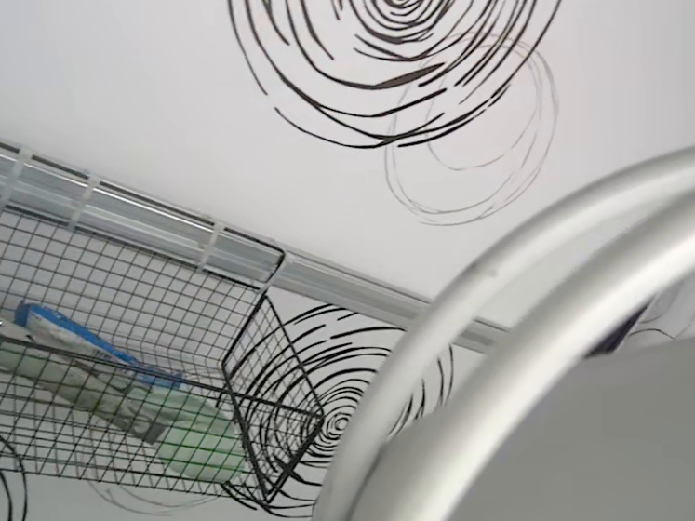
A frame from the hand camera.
**Question:** Next: depth of the surface at <456, 163> minus depth of the surface at <139, 206>.
(A) 0.386 metres
(B) 0.153 metres
(C) 0.243 metres
(D) 0.096 metres
**Answer:** (B)

**Question:** What distance separates the surface at <139, 206> from the surface at <431, 341>?
(A) 0.438 metres
(B) 0.864 metres
**Answer:** (A)

**Question:** Tell me how far it is between the surface at <456, 163> and the surface at <506, 161>.
(A) 0.063 metres
(B) 0.040 metres
**Answer:** (A)

**Question:** please estimate depth for the surface at <431, 341>
(A) 0.087 metres
(B) 0.145 metres
**Answer:** (A)

**Question:** What's the z-distance of the surface at <673, 233> from the camera?
(A) 0.017 metres
(B) 0.116 metres
(C) 0.061 metres
(D) 0.032 metres
**Answer:** (C)

